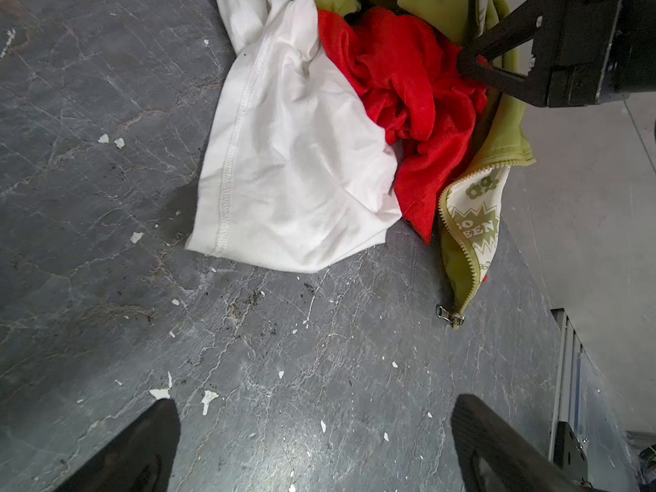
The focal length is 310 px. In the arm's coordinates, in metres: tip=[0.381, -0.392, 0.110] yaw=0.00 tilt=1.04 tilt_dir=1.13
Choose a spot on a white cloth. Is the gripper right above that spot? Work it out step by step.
White cloth: at (298, 202)
Spot straight below the gripper: (210, 411)
Offset right in the picture ~ 0.037 m
Offset up in the picture ~ 0.122 m
Picture right, in the arm's axes = (cos(yaw), sin(yaw)) = (cos(0.00), sin(0.00)) = (1.000, 0.000)
Picture up, in the arm's axes = (-sin(yaw), cos(yaw)) = (0.000, 1.000)
Move = offset right * picture right + offset up * picture up = 0.037 * (1.000, 0.000) + 0.122 * (0.000, 1.000) = (0.037, 0.122) m
Target = tip + move = (0.381, -0.392) + (0.037, 0.122) = (0.418, -0.270) m
Length of the move = sqrt(0.037**2 + 0.122**2) = 0.127 m
Lined up (within 0.02 m)? 0.127 >= 0.02, so no
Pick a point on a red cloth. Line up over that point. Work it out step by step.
Red cloth: at (393, 57)
Spot straight below the gripper: (210, 411)
Offset right in the picture ~ 0.079 m
Offset up in the picture ~ 0.227 m
Picture right, in the arm's axes = (cos(yaw), sin(yaw)) = (cos(0.00), sin(0.00)) = (1.000, 0.000)
Picture up, in the arm's axes = (-sin(yaw), cos(yaw)) = (0.000, 1.000)
Move = offset right * picture right + offset up * picture up = 0.079 * (1.000, 0.000) + 0.227 * (0.000, 1.000) = (0.079, 0.227) m
Target = tip + move = (0.381, -0.392) + (0.079, 0.227) = (0.460, -0.165) m
Length of the move = sqrt(0.079**2 + 0.227**2) = 0.240 m
Lined up before moving (within 0.02 m)? 0.240 >= 0.02, so no
